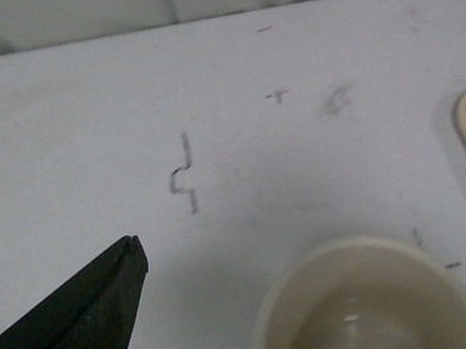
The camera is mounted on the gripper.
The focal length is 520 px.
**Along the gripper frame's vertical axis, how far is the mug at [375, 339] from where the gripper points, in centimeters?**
Shift 17.8 cm down.

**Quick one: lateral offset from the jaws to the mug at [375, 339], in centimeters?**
About 3.5 cm to the right.

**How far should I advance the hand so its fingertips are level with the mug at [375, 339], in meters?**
About 0.116 m.

